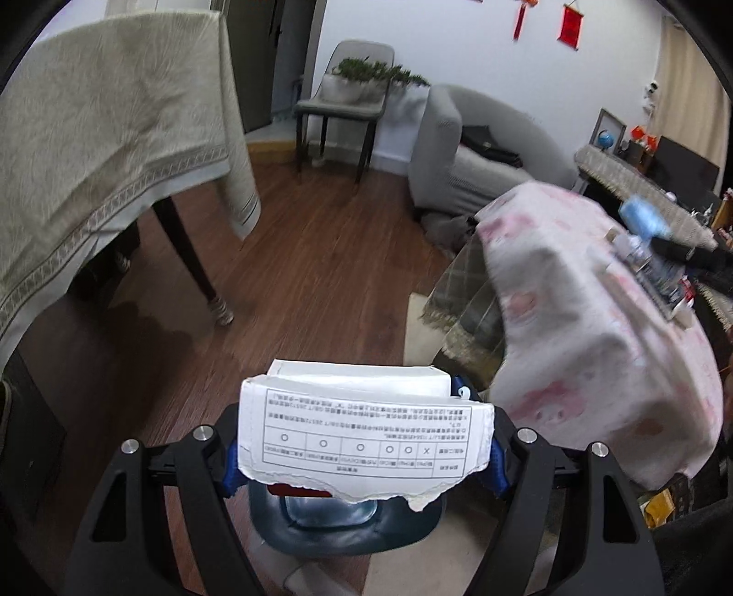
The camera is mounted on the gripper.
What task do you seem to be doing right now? Throwing away torn packaging
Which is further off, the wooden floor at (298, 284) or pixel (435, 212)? pixel (435, 212)
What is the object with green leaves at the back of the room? It is a potted plant sitting on a chair.
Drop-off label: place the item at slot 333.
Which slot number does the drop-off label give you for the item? Slot 333
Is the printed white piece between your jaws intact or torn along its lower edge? It is torn, with a ragged lower edge.
